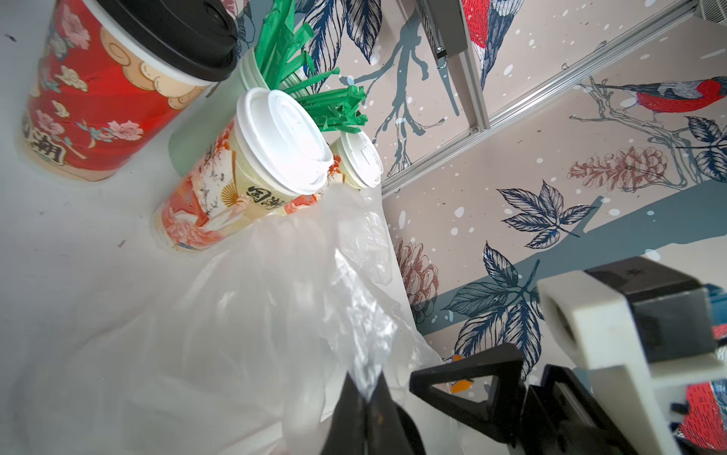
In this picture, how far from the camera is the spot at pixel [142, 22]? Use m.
0.132
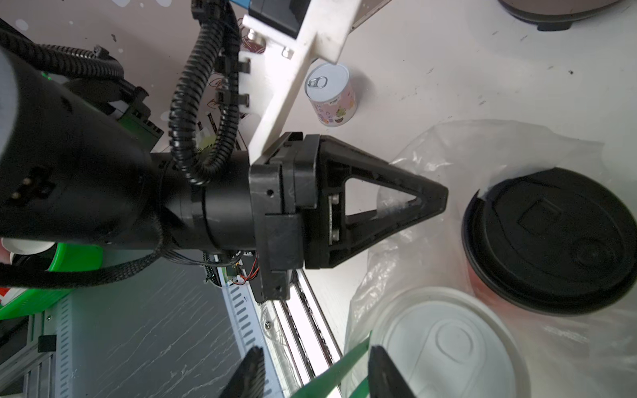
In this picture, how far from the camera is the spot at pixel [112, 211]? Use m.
0.108
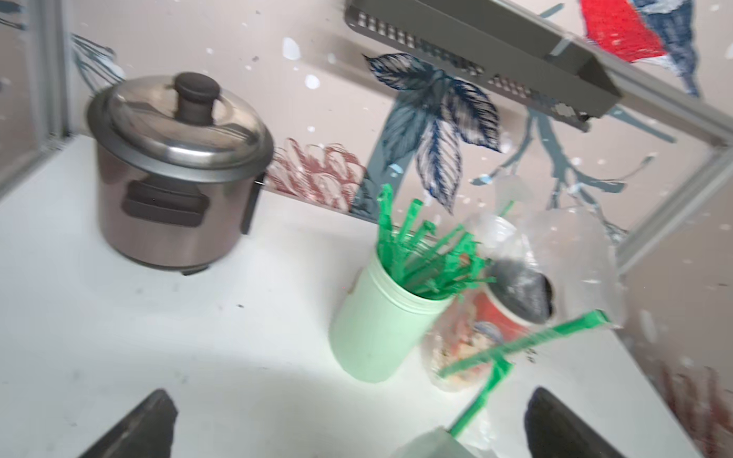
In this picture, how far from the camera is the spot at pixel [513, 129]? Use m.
0.704
